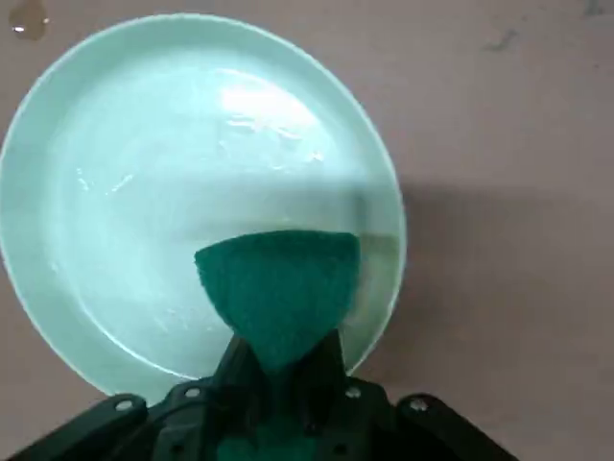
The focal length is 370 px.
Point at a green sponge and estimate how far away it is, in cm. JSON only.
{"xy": [282, 285], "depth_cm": 13.1}
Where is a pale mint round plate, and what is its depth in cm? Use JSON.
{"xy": [179, 133], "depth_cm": 16.8}
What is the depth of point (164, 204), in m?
0.176
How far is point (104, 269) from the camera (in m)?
0.185
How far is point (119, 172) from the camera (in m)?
0.175
